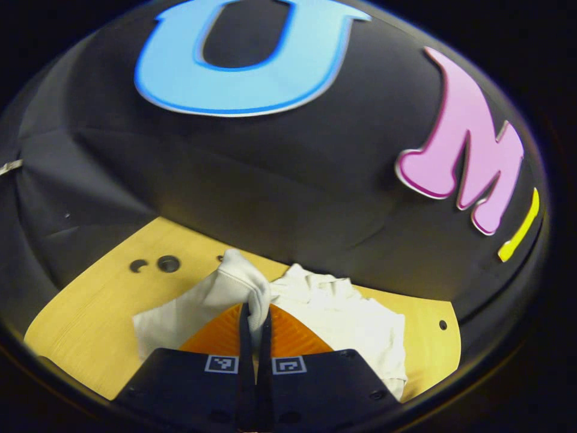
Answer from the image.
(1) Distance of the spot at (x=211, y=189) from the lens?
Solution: 331 millimetres
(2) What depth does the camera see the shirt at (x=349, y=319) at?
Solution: 360 millimetres
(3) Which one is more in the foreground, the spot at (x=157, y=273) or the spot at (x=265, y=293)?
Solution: The spot at (x=265, y=293)
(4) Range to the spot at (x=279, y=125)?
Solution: 225 millimetres
